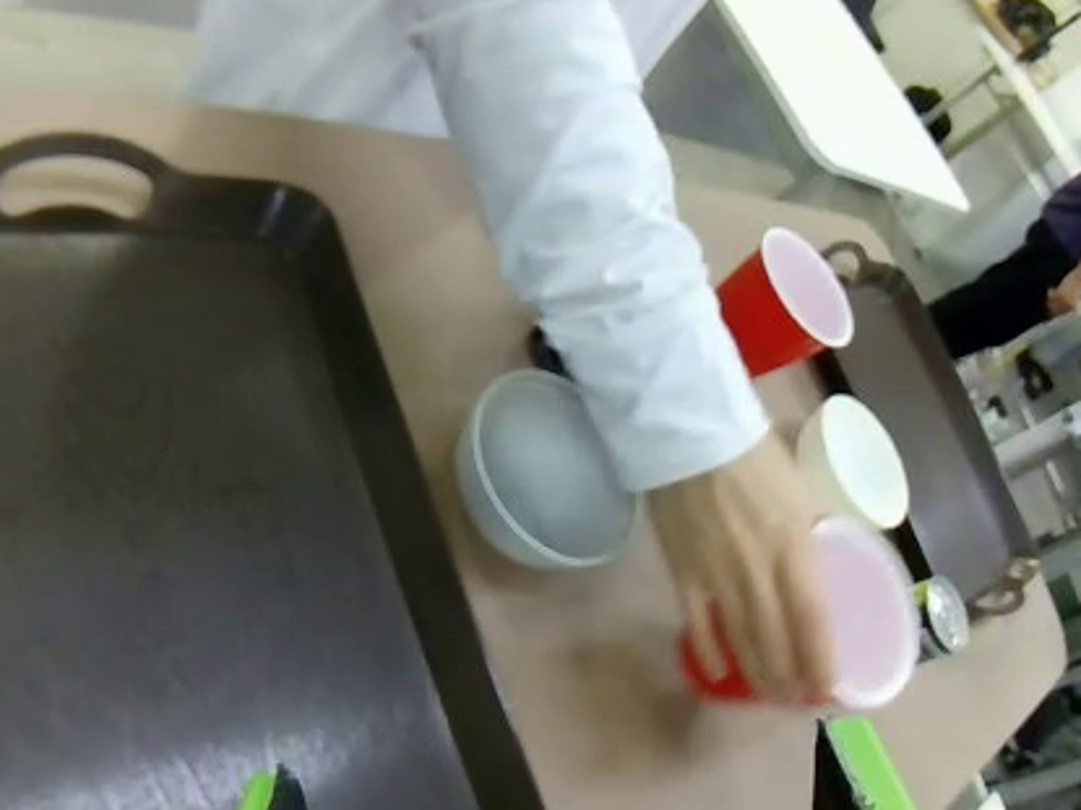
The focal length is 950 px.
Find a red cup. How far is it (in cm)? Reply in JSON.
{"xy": [787, 311], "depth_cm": 63.2}
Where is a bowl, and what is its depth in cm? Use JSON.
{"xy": [545, 498], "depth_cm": 54.8}
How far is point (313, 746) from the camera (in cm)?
39.0
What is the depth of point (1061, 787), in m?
2.095
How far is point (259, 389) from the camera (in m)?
0.458
